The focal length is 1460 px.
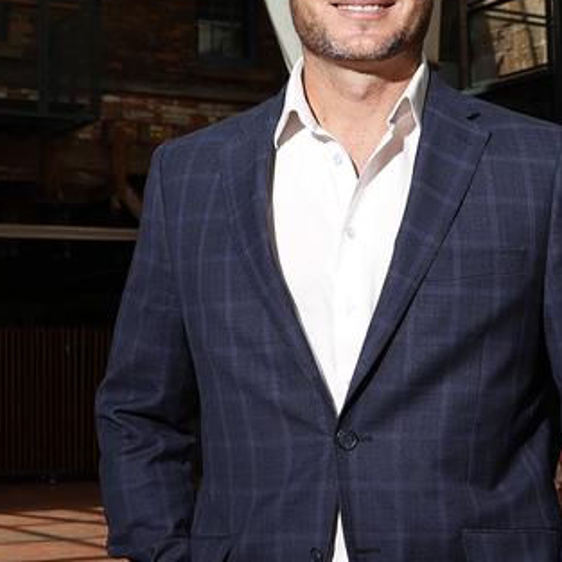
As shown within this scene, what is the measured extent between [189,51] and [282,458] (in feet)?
50.4

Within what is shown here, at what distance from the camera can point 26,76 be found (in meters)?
14.6

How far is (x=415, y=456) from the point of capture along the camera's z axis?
5.39ft

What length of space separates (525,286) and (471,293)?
7 centimetres

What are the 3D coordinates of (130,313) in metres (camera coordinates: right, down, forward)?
(-0.19, 0.04, 1.90)

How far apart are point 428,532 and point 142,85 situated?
15047 mm

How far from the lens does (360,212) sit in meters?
1.77

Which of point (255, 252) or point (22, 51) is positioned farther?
point (22, 51)

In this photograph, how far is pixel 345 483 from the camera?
1646 mm

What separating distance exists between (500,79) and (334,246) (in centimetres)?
1381

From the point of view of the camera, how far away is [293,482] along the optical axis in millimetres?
1682

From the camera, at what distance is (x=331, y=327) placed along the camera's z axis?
1734mm

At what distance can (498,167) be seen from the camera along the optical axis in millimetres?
1730

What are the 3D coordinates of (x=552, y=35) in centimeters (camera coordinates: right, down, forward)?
(264, -240, 1408)

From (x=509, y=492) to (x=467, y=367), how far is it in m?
0.15

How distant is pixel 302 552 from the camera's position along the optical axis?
165cm

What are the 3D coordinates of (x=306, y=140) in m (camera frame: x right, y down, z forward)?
(0.03, -0.18, 1.86)

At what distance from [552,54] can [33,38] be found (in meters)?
5.47

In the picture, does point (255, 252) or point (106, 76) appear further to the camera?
point (106, 76)

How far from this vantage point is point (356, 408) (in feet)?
5.44

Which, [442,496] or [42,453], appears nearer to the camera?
[442,496]
